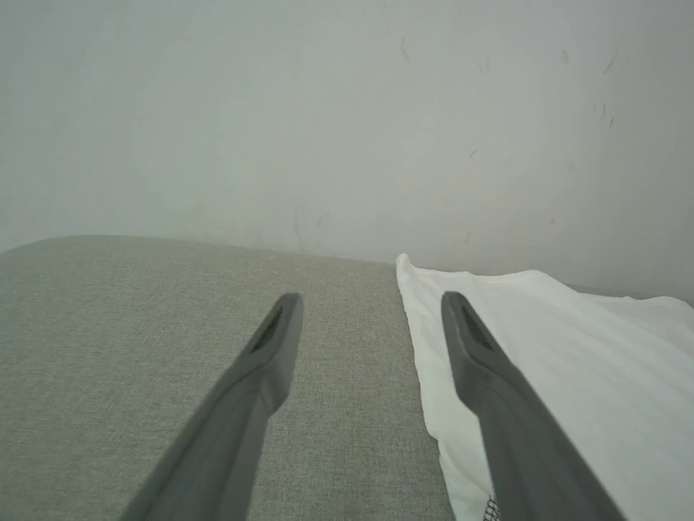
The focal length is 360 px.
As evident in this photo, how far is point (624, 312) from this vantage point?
0.356 metres

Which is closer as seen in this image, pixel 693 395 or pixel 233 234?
pixel 693 395

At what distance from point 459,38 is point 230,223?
396mm

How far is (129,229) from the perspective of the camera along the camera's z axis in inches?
21.89

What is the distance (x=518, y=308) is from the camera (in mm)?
332

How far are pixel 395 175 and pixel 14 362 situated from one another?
1.369 feet

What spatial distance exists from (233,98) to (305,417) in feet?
1.313

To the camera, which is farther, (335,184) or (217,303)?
(335,184)

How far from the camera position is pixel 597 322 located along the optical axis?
1.028 ft

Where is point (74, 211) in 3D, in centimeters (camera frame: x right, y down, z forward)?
(-39.3, -7.1, 54.6)

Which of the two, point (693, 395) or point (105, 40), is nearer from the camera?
point (693, 395)

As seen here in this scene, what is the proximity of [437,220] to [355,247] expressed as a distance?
0.432ft

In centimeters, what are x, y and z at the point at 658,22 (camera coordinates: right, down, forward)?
(38.1, -29.3, 37.7)

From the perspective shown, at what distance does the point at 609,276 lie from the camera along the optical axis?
1.843 feet

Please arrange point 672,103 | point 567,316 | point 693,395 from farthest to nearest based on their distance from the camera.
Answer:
point 672,103 → point 567,316 → point 693,395

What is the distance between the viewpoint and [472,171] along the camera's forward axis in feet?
1.587

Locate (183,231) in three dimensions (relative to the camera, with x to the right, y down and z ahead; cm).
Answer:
(-24.0, -4.3, 55.4)

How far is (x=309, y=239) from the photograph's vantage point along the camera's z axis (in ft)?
1.805

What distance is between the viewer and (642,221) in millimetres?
509

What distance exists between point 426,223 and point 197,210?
0.334 m

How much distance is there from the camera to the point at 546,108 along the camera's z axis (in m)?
0.436

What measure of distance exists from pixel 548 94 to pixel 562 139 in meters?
0.066

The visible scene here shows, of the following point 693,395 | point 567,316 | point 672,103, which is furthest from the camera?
point 672,103
